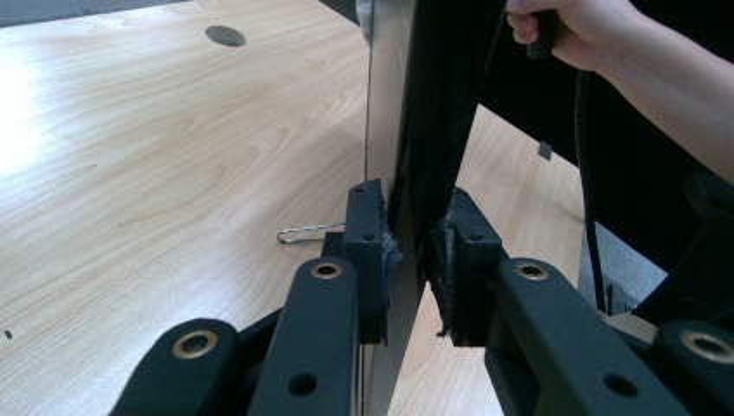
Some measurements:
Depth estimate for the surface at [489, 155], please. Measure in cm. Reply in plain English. From where the picture was taken, the surface at [489, 155] is about 51.9 cm away.
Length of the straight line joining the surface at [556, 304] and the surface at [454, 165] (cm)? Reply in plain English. Going straight from the surface at [556, 304] to the surface at [454, 165] covers 3.2 cm.
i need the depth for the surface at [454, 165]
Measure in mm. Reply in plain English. From where the picture was taken, the surface at [454, 165] is about 79 mm away.
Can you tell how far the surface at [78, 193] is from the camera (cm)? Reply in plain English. The distance from the camera to the surface at [78, 193] is 27.0 cm.
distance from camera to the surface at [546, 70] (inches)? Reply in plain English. The estimated depth of the surface at [546, 70] from the camera is 41.9 in.
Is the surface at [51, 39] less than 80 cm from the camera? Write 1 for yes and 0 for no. 1
